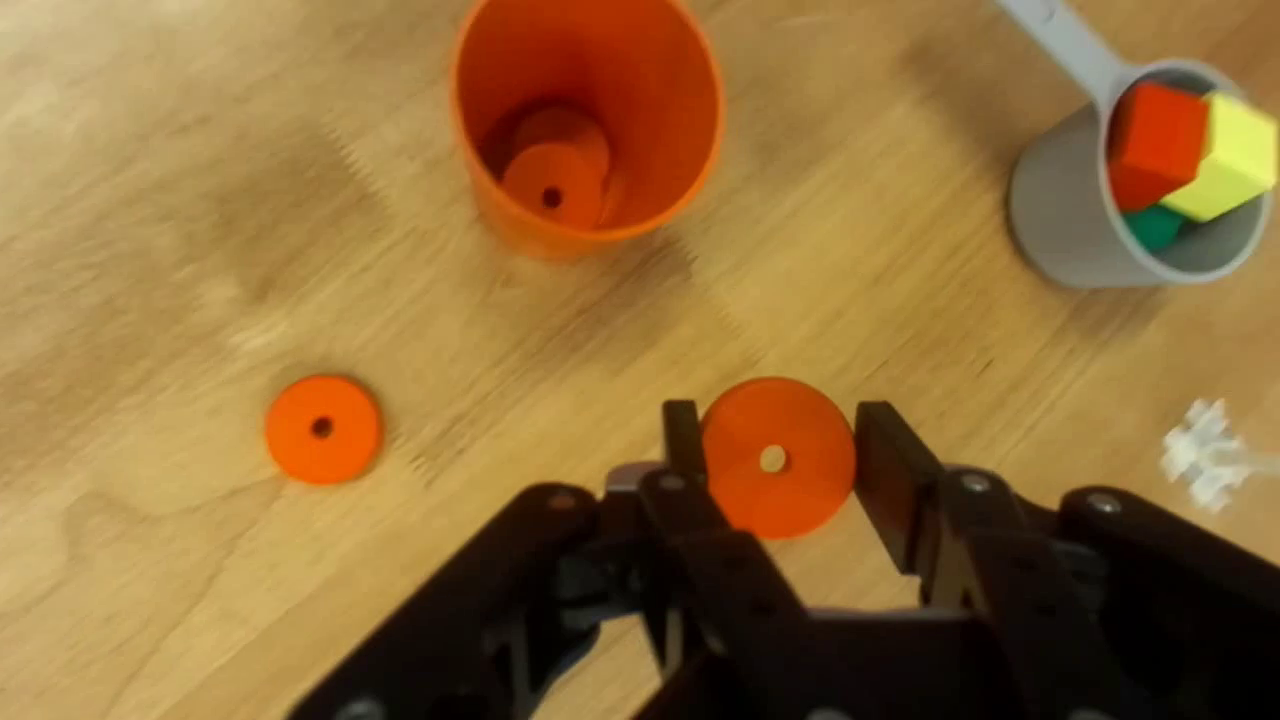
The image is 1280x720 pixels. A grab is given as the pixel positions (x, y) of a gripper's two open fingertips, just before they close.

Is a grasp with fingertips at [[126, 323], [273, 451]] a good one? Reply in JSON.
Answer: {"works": false, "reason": "finger_hits_object"}

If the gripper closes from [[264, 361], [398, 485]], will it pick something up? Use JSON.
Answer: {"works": true}

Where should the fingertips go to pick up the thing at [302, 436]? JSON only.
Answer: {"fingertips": [[310, 347], [348, 510]]}

